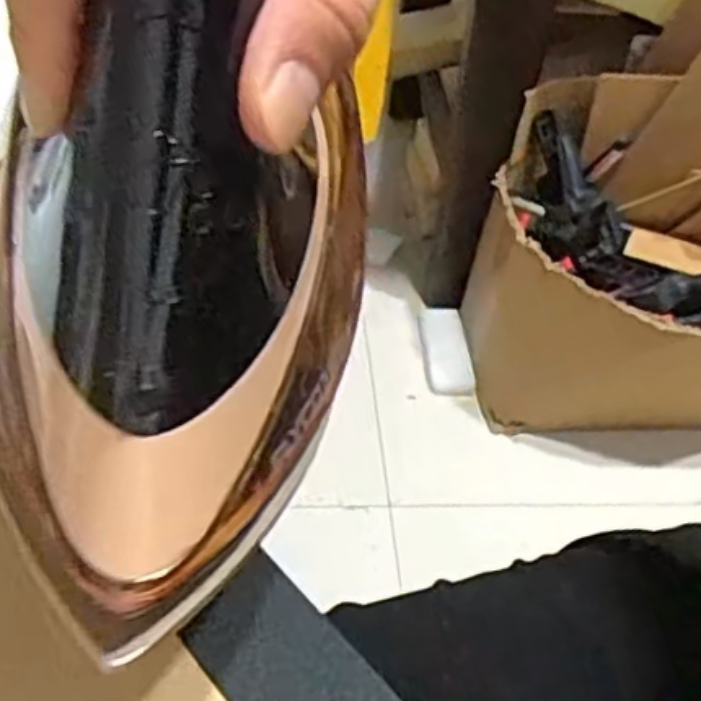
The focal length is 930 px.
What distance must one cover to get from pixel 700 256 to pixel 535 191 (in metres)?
0.224

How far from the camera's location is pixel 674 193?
113.5cm

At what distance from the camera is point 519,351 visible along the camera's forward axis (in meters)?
1.228

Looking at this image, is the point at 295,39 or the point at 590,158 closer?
the point at 295,39

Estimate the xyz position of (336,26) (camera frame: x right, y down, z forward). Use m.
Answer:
(-0.003, -0.058, 0.169)

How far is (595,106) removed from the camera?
44.92 inches

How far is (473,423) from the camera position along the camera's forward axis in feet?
4.140

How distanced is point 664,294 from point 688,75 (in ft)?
0.800

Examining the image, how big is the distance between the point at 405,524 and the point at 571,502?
0.215 m

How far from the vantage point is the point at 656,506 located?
1191mm

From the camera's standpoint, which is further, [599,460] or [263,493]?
[599,460]

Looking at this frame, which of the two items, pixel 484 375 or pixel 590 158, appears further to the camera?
pixel 484 375

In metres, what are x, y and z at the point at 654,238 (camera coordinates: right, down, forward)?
(0.357, -0.131, 1.143)

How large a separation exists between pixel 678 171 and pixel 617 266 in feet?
0.481

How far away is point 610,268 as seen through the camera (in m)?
1.096

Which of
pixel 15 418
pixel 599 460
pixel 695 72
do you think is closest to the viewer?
pixel 15 418

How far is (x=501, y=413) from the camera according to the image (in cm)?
126.2

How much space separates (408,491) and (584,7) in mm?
627

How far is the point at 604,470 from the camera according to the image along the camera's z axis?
4.008 ft

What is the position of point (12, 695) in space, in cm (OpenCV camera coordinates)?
(-8.0, 8.2, 21.1)

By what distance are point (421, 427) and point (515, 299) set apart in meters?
0.207

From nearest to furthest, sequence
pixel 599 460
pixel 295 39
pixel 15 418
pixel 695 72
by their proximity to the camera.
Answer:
pixel 295 39, pixel 15 418, pixel 695 72, pixel 599 460

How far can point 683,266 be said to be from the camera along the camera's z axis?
1.138 metres
